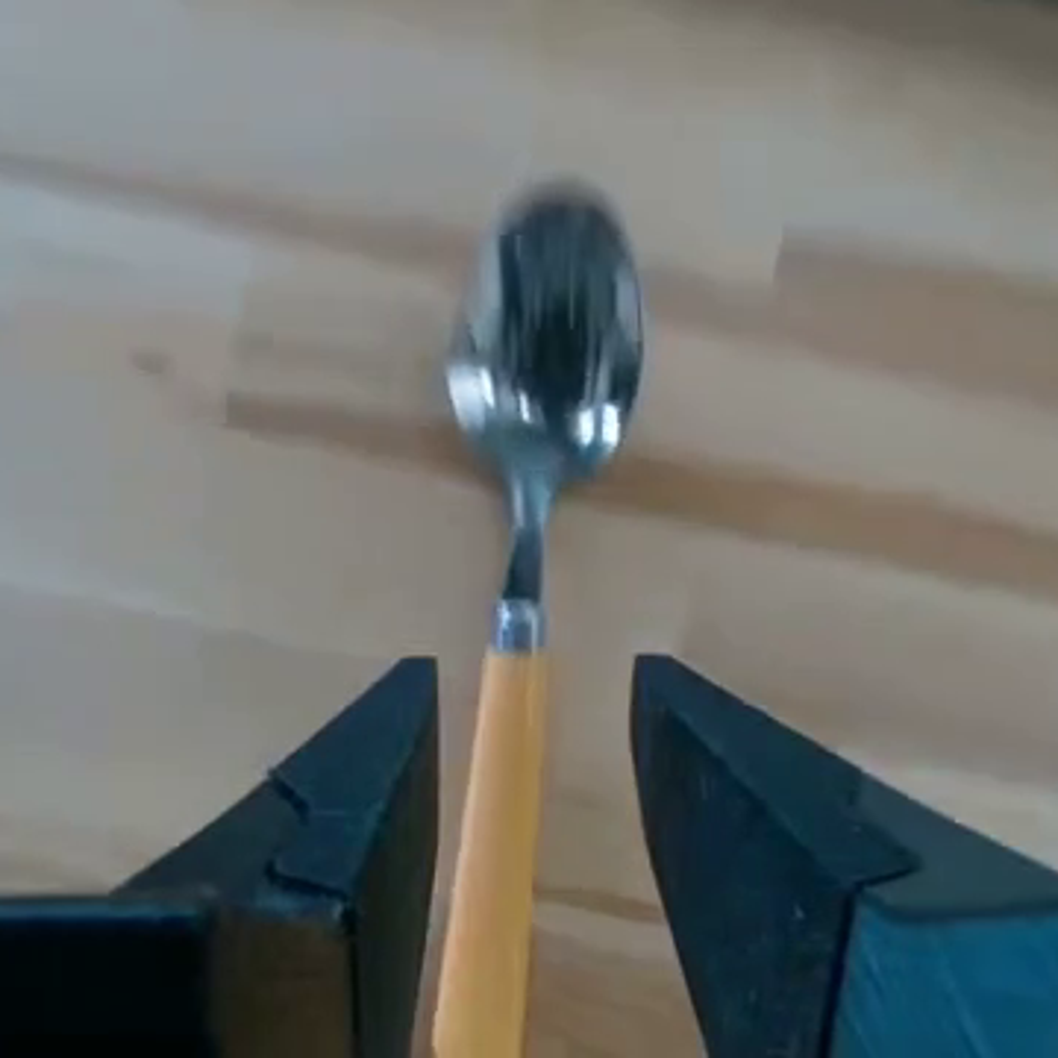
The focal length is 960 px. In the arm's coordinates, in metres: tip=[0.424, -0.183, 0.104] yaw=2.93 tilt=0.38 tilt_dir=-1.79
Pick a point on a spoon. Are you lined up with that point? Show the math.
Spoon: at (545, 351)
Spot straight below the gripper: (503, 622)
Error right in the image ~ 0.009 m
Error up in the image ~ 0.058 m
Image right, in the arm's axes = (cos(yaw), sin(yaw)) = (cos(2.93), sin(2.93)) = (-0.978, 0.210)
Image up, in the arm's axes = (-sin(yaw), cos(yaw)) = (-0.210, -0.978)
Move = error right * image right + error up * image up = 0.009 * (-0.978, 0.210) + 0.058 * (-0.210, -0.978) = (-0.021, -0.055) m
Goal = tip + move = (0.424, -0.183) + (-0.021, -0.055) = (0.403, -0.238) m
Length of the move = sqrt((-0.021)**2 + (-0.055)**2) = 0.059 m
Lined up (within 0.02 m)? 0.059 >= 0.02, so no
